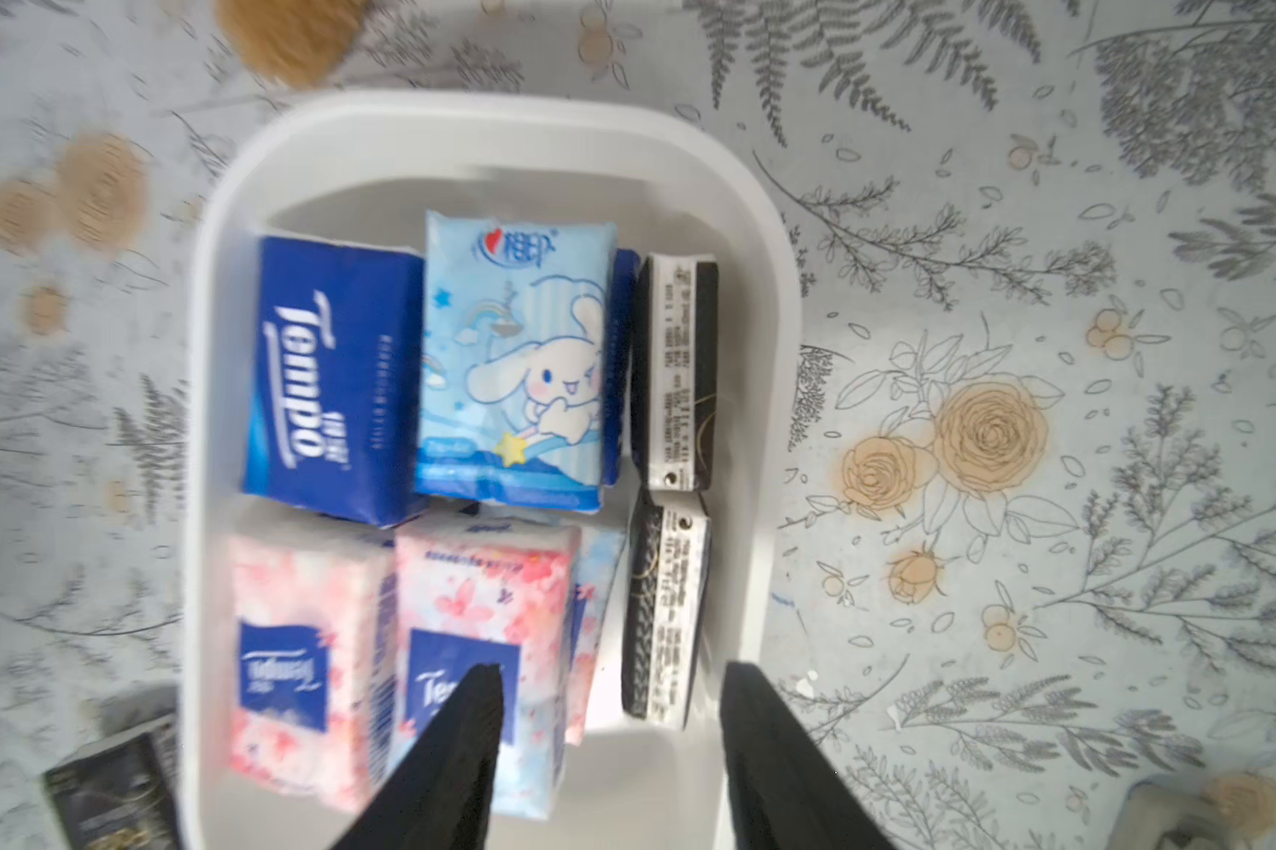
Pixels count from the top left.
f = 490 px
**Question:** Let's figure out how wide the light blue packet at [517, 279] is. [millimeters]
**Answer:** 48 mm

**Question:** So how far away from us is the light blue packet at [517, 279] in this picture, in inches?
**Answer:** 5.0 in

